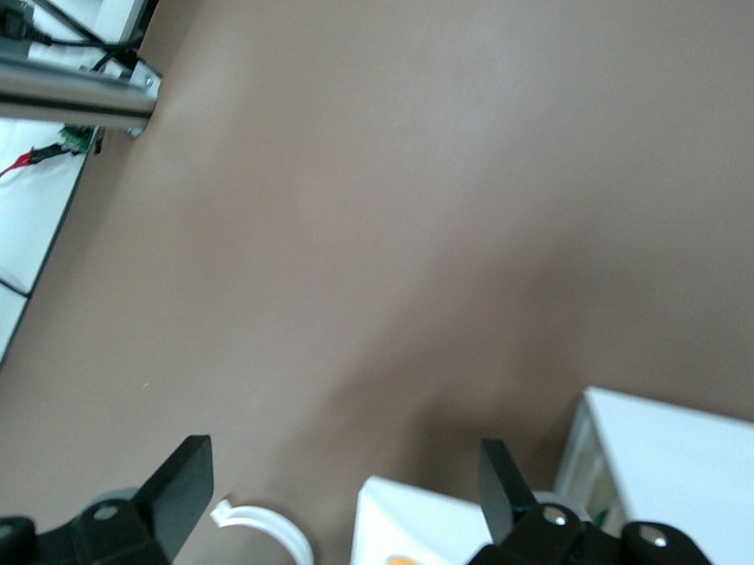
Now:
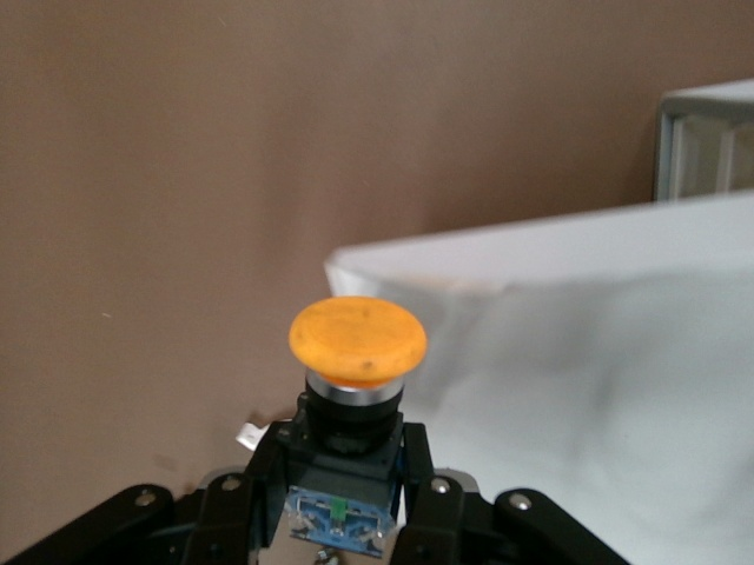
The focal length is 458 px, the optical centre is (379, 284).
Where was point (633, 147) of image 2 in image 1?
[566, 410]
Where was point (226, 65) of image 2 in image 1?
[312, 268]
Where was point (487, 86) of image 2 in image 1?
[481, 342]
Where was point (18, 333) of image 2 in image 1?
[76, 377]
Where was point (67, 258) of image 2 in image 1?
[142, 341]
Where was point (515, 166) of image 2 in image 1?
[486, 395]
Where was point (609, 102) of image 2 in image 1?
[557, 379]
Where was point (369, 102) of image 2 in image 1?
[400, 324]
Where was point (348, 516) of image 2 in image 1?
out of view
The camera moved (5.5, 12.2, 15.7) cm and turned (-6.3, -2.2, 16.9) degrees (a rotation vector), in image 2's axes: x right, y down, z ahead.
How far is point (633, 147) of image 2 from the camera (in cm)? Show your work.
In image 1: (566, 410)
Lens distortion: small
With the camera's turn undone = (566, 410) rotated by (6.3, 2.2, -16.9) degrees = (605, 298)
Shift in y = 298 − 147 = 151 px
Pixels from centre = 298 − 284 = 14 px
Depth = (focal length × move down − pixels from centre × move ahead) ÷ shift = (458 × 12.2 − 14 × 15.7) ÷ 151 = (5587.6 − 219.8) ÷ 151 = 5367.8 ÷ 151 = 35.5 cm
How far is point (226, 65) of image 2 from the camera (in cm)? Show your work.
In image 1: (312, 268)
Lens distortion: small
With the camera's turn undone = (312, 268) rotated by (6.3, 2.2, -16.9) degrees = (320, 236)
Shift in y = 236 − 65 = 171 px
Pixels from centre = 236 − 284 = -48 px
Depth = (focal length × move down − pixels from centre × move ahead) ÷ shift = (458 × 12.2 − (-48) × 15.7) ÷ 171 = (5587.6 − (-753.6)) ÷ 171 = 6341.2 ÷ 171 = 37.1 cm
